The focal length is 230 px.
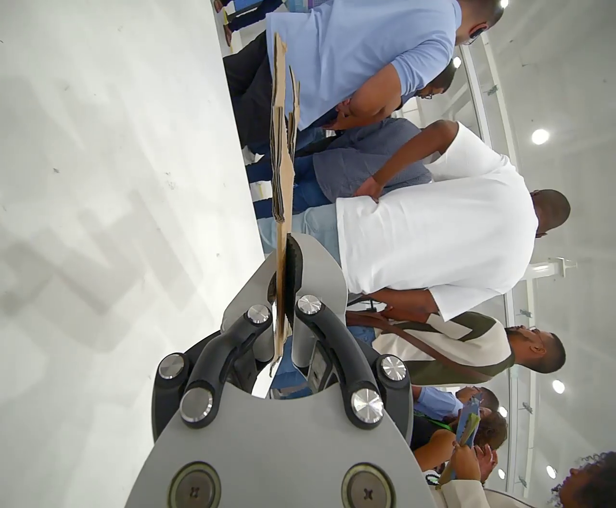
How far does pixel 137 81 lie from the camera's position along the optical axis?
0.920ft

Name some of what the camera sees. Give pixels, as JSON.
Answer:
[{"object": "carton", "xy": [281, 144]}]

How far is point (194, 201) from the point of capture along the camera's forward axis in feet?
1.170

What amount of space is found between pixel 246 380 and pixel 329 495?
0.146ft

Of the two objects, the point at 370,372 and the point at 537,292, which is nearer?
the point at 370,372

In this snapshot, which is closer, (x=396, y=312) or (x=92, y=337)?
(x=92, y=337)

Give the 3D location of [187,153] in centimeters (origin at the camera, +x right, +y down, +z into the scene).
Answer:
(-16.9, -14.7, 36.0)

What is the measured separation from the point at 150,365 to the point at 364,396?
0.251 m

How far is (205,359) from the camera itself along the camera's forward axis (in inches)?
2.70

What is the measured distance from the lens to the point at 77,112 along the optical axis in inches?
7.91

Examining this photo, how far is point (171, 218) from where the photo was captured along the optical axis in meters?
0.300

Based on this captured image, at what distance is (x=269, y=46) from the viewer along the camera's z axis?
876 millimetres

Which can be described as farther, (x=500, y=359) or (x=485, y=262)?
(x=500, y=359)

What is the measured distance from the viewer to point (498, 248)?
719 millimetres

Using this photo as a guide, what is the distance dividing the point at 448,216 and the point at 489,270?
24.1 cm

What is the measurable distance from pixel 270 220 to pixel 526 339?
1.394 m

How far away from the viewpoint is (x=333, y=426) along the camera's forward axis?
55 mm

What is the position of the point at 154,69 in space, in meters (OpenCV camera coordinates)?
(-0.199, -0.255, 0.314)
